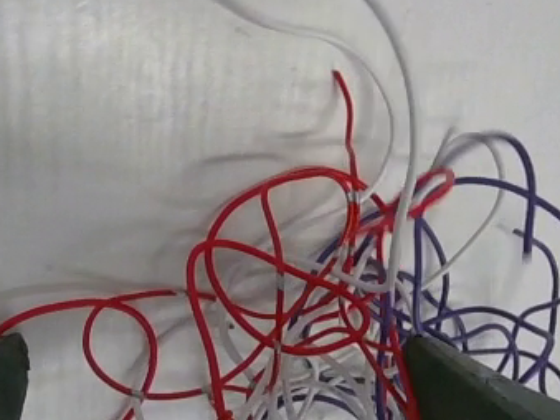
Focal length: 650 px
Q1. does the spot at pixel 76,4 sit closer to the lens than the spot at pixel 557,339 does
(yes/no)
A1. Yes

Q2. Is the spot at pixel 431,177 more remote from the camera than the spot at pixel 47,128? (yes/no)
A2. Yes

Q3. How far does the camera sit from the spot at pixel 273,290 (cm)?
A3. 17.5 centimeters

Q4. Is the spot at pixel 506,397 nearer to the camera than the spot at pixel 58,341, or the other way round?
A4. The spot at pixel 506,397

